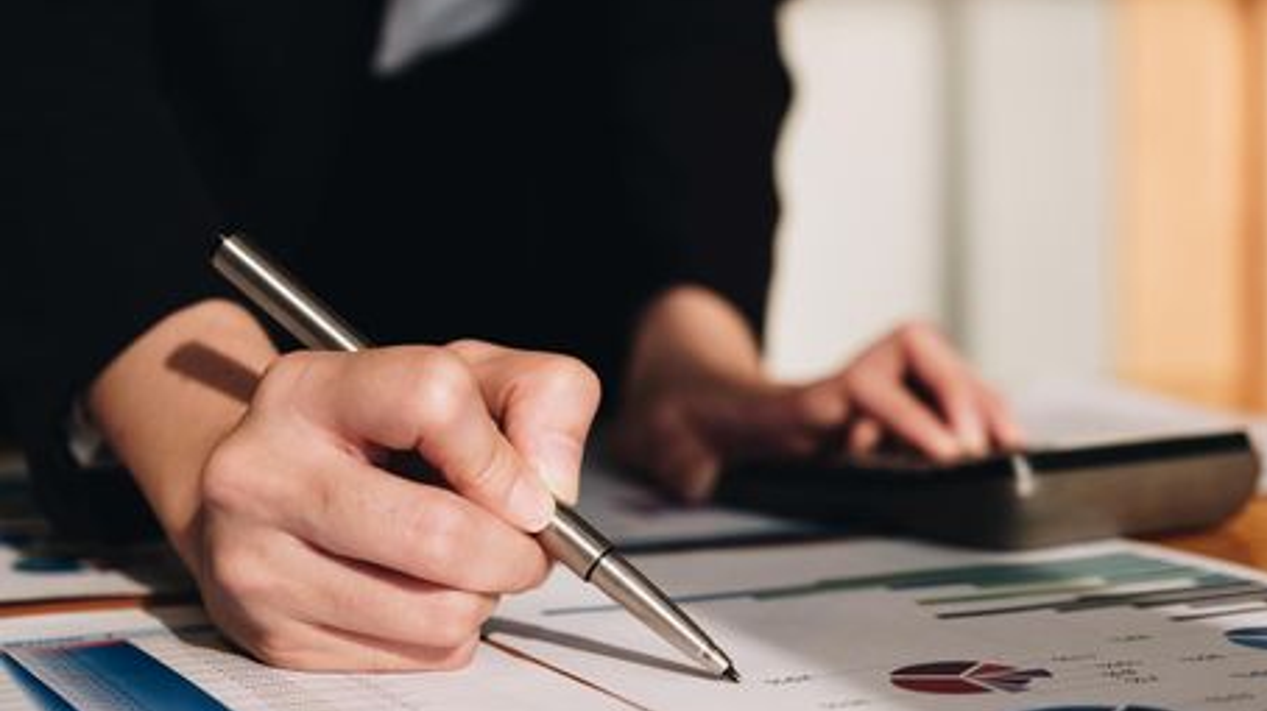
- What's the as-the-crow-flies distance from the silver pen @ (565, 520) to point (126, 193)?
1) 29.4 cm
2) 17.4 cm
- 2
- i need the depth for point (406, 522)
1) 60.6 cm
2) 38.2 cm
- 1
- Estimate depth: point (1181, 450).
1) 53.6 cm
2) 76.5 cm
3) 37.6 cm
- 2
- how far is point (1181, 450) from point (255, 492) in real life
1) 26.4 cm
2) 54.7 cm
- 1
- camera to the silver pen @ (565, 520) distance pls
1) 106.9 cm
2) 61.9 cm
- 2
